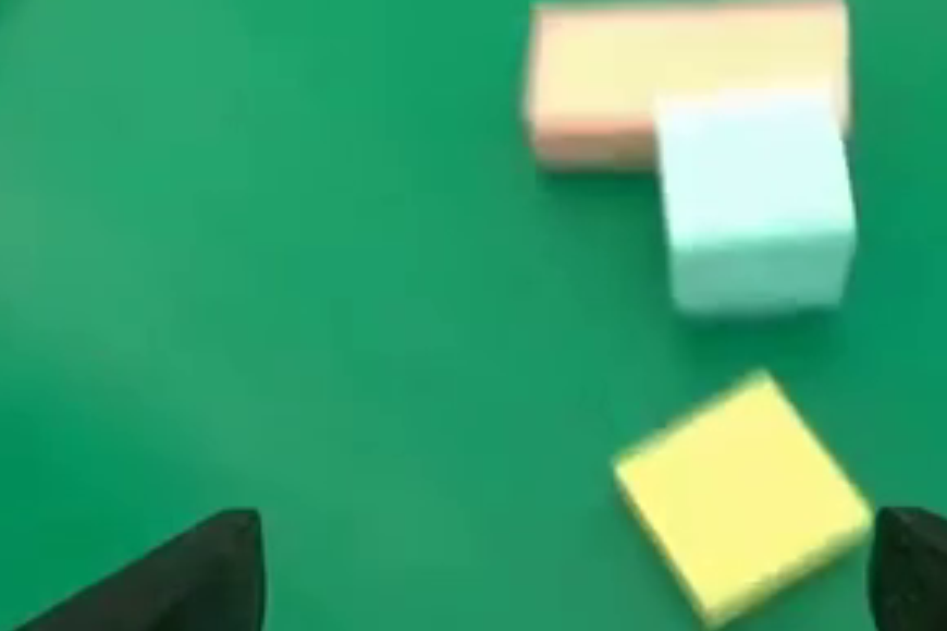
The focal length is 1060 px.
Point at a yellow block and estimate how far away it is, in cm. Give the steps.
Position in the image: (742, 495)
Edge pixels: (659, 551), (824, 446)
Size in pixels = sqrt((824 - 659)**2 + (551 - 446)**2) = 196 px
True size ~ 3.1 cm
Distance from the camera = focal length * true size / size in pixels = 1060 * 3.1 / 196 = 16.8 cm
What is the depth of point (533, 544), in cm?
18.6
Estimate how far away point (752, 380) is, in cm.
18.9
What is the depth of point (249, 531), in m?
0.10
